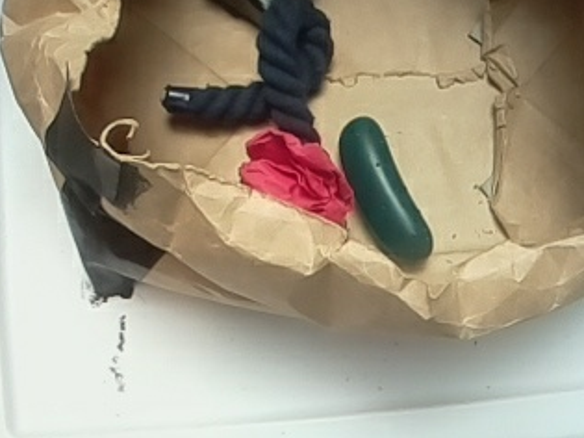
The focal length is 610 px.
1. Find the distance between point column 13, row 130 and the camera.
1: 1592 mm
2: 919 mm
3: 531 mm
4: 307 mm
4: 307 mm
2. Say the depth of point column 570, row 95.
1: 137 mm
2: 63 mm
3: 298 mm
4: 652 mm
3: 298 mm
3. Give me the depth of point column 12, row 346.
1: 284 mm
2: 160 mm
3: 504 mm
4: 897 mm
1: 284 mm
